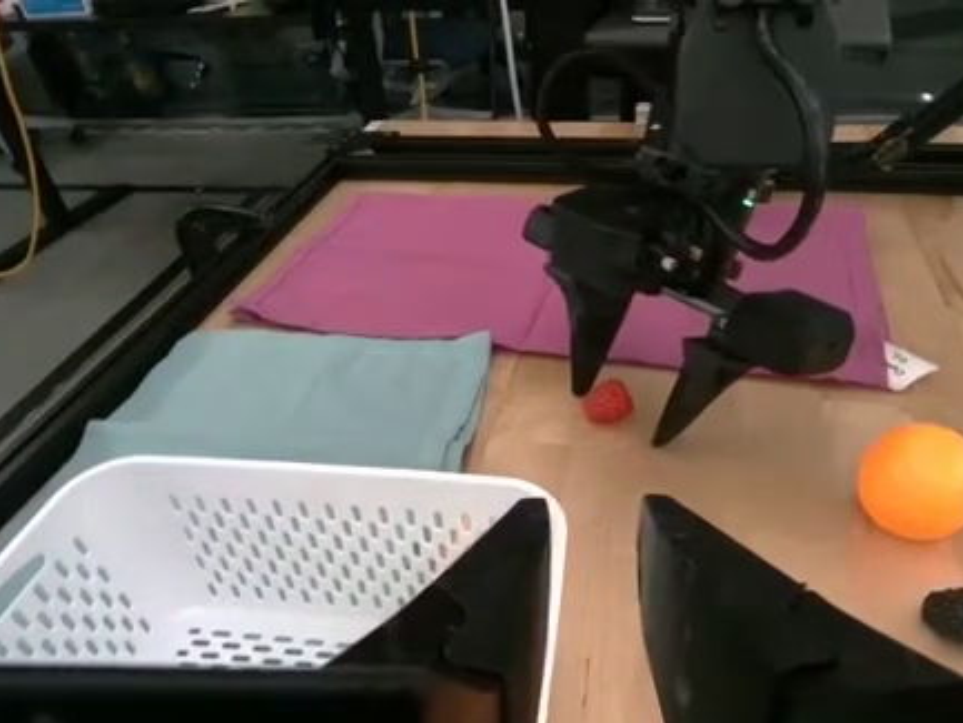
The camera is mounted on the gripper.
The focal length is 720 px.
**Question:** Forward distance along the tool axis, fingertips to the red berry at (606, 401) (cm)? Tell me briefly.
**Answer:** Looks like 29.2 cm.

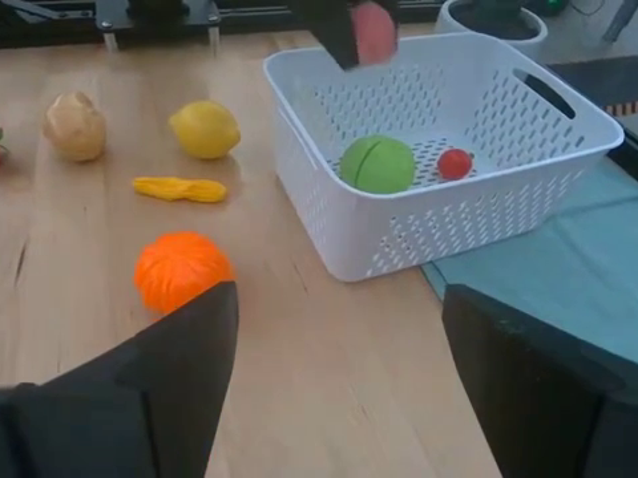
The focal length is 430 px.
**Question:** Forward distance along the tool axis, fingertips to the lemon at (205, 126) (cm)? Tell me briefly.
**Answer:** Looks like 23.1 cm.

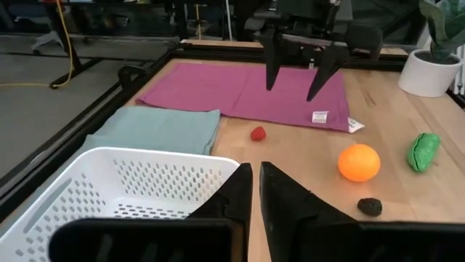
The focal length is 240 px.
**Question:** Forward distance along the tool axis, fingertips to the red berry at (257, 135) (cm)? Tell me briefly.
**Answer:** Looks like 29.0 cm.

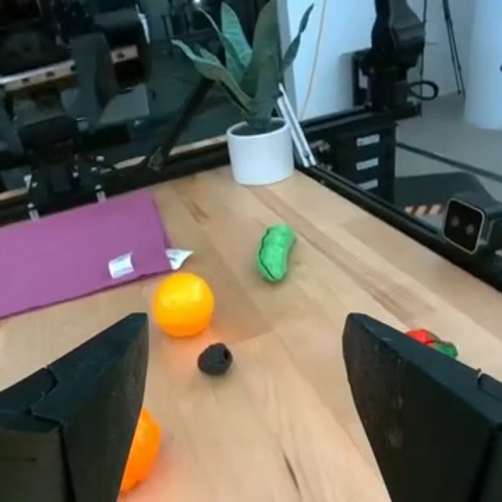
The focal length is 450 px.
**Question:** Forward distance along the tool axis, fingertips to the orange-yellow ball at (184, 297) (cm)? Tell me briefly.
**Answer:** Looks like 24.5 cm.

